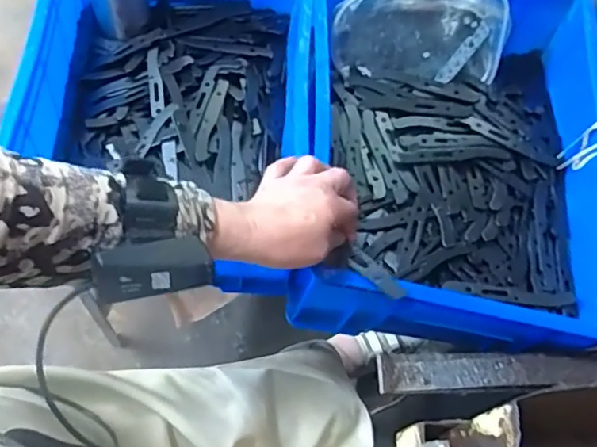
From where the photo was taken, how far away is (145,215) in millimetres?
376

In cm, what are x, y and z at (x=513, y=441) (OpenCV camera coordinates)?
(14.1, 14.4, 39.6)

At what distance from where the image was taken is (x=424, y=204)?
64.9 cm

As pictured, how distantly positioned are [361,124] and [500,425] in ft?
1.27

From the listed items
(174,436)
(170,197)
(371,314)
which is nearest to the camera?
(170,197)

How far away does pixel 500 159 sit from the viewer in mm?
684

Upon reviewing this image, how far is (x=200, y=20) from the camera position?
2.528ft

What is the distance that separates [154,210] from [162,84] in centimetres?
38.3

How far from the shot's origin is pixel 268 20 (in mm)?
786

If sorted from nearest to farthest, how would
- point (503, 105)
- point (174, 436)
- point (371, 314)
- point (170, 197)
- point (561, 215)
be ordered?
point (170, 197) → point (174, 436) → point (371, 314) → point (561, 215) → point (503, 105)

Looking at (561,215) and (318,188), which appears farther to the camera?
(561,215)

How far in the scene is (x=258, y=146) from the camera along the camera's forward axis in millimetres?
702

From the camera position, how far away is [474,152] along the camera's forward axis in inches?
26.98

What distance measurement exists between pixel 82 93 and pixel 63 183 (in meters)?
0.41

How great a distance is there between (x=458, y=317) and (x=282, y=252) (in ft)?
0.66

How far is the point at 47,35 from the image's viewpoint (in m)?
0.62

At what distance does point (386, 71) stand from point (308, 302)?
1.012 ft

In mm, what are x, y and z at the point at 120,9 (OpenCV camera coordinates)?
(-210, -251, 704)

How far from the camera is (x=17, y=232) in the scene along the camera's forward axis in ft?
1.05

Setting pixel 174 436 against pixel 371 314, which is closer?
pixel 174 436

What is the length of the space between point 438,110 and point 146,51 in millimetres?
351

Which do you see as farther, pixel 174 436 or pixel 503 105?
pixel 503 105

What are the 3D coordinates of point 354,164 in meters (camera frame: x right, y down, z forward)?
(0.061, -0.064, 0.672)
